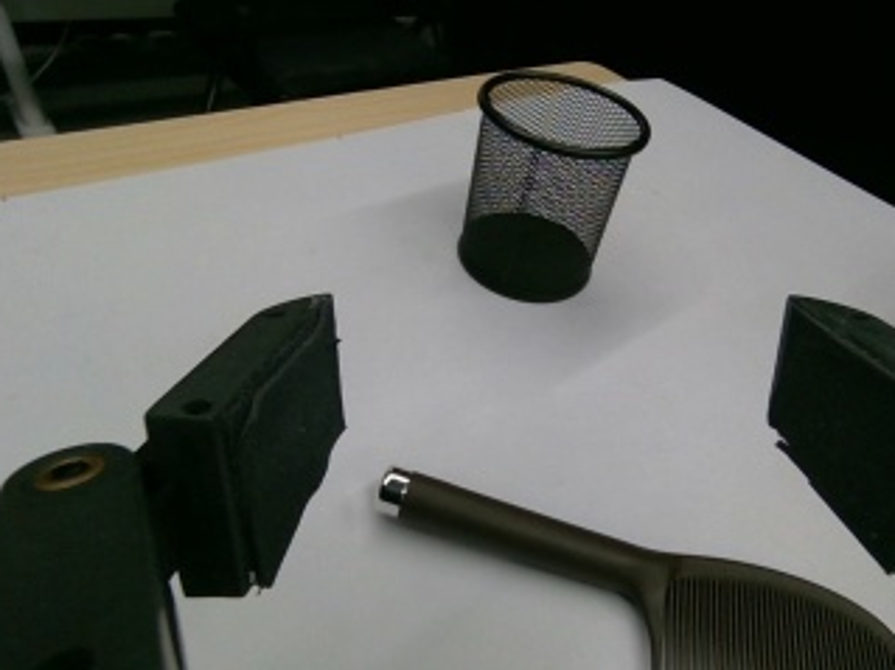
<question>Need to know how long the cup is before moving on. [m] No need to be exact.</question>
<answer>close to 0.13 m</answer>
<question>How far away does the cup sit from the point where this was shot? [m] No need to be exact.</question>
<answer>Its depth is about 0.32 m.</answer>
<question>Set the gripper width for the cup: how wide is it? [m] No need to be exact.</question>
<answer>0.08 m</answer>
